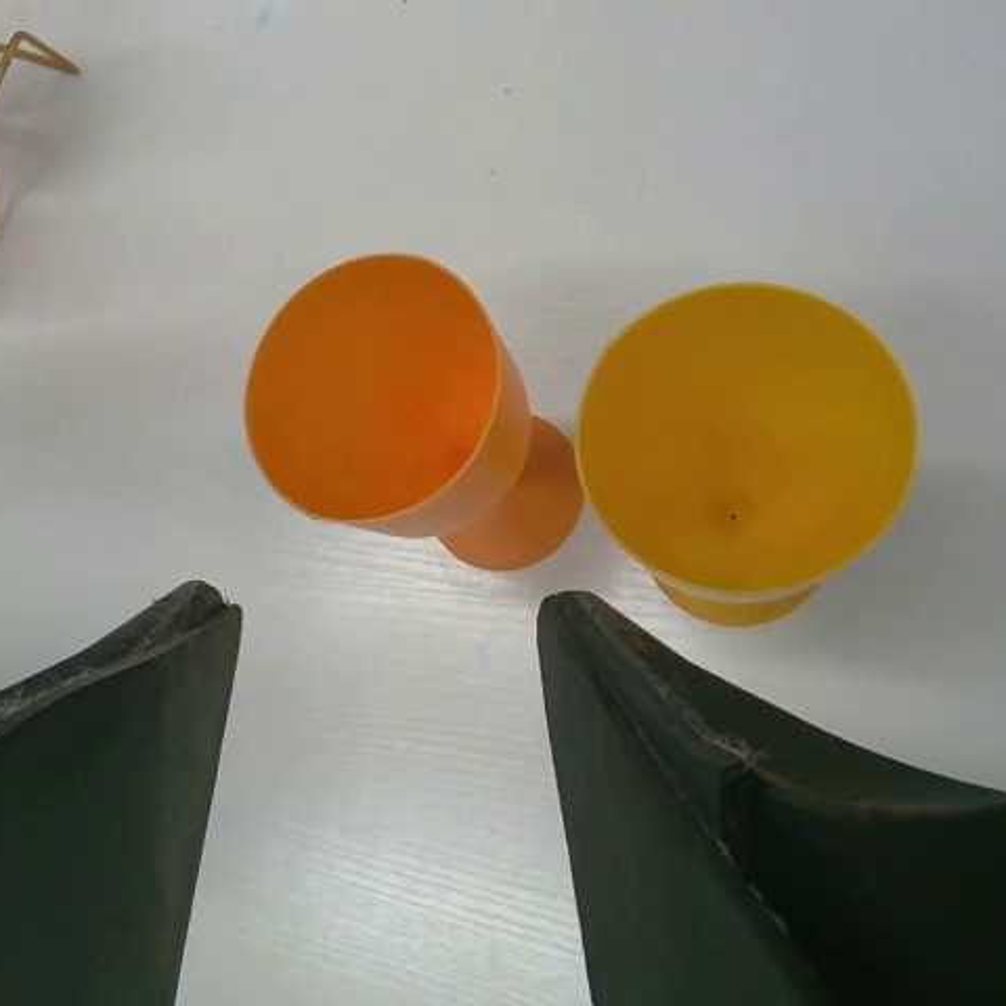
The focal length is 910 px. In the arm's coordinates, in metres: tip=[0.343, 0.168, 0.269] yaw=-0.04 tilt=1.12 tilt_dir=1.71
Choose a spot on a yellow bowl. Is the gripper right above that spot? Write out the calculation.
Yellow bowl: at (749, 424)
Going straight down, the gripper lands at: (608, 661)
Gap right in the image ≈ 0.062 m
Gap up in the image ≈ 0.072 m
Image right, in the arm's axes = (cos(yaw), sin(yaw)) = (cos(-0.04), sin(-0.04)) = (0.999, -0.040)
Image up, in the arm's axes = (-sin(yaw), cos(yaw)) = (0.040, 0.999)
Move = gap right * image right + gap up * image up = 0.062 * (0.999, -0.040) + 0.072 * (0.040, 0.999) = (0.065, 0.069) m
Goal = tip + move = (0.343, 0.168) + (0.065, 0.069) = (0.408, 0.237) m
Distance to move = sqrt(0.065^2 + 0.069^2) = 0.095 m
Lined up (within 0.02 m)? 0.095 >= 0.02, so no
